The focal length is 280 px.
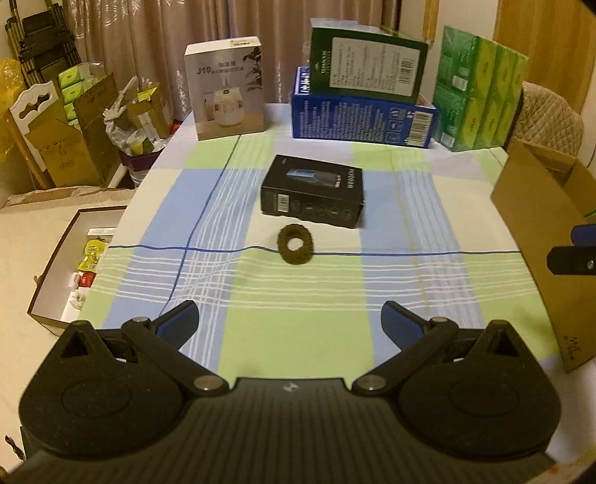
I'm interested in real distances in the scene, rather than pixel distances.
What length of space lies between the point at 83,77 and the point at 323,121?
1.154 m

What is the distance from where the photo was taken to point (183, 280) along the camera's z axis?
0.301 meters

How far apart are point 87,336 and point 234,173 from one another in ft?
1.278

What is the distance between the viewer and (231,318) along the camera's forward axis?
0.273m

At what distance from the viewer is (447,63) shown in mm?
412

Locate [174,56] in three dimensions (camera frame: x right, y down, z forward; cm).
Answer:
(-62.8, -96.7, 117.1)

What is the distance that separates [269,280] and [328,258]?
0.074 meters

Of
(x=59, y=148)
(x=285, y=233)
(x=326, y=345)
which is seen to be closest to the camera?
(x=326, y=345)

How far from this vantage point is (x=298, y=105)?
0.456m

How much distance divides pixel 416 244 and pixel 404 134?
0.852 feet

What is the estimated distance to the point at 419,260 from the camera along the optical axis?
322 millimetres

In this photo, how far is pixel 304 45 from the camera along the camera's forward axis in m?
1.190

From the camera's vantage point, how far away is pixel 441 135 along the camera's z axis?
1.670ft

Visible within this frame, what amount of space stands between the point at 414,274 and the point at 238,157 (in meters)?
0.338

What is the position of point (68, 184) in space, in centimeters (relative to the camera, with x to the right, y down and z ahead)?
(-91.6, -21.5, 86.1)

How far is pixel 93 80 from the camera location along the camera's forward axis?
33.38 inches

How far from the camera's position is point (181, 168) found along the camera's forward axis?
44.5 centimetres

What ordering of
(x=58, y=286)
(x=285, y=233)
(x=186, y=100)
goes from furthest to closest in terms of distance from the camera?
(x=186, y=100), (x=58, y=286), (x=285, y=233)

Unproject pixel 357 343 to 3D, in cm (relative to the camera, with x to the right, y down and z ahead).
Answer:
(6.4, 10.4, 25.4)

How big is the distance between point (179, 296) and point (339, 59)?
0.424 m

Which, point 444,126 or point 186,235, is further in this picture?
point 444,126

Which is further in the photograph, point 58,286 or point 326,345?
point 58,286
